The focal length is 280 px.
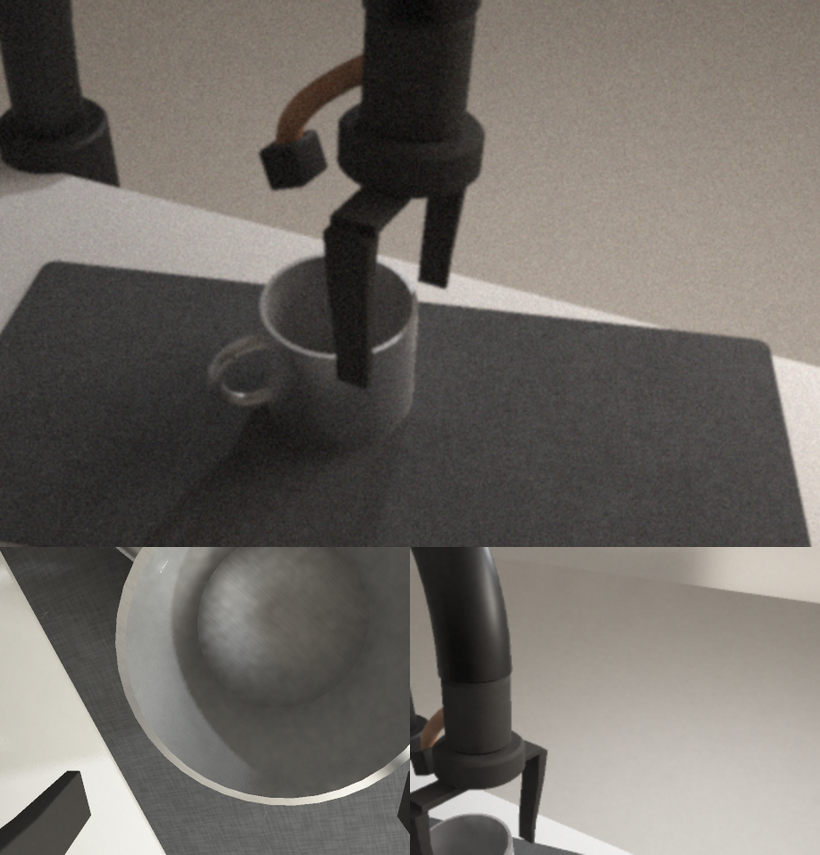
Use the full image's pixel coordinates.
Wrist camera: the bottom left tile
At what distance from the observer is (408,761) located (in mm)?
154

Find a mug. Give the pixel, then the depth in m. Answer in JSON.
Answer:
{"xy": [285, 634], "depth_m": 0.142}

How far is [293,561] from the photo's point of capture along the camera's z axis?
12.9 cm

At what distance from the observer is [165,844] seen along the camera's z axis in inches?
9.13

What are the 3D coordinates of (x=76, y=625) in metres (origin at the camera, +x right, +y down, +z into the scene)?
(-0.074, -0.045, 0.175)

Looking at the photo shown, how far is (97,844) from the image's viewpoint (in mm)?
256

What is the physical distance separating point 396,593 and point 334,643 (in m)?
0.050

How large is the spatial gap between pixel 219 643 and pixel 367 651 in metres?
0.073

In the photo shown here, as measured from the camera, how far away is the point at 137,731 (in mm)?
195

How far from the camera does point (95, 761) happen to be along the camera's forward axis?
217 millimetres

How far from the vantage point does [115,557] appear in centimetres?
15.4

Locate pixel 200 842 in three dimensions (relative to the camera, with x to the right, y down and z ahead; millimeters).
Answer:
(-3, 110, 222)

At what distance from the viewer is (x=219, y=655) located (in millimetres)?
155
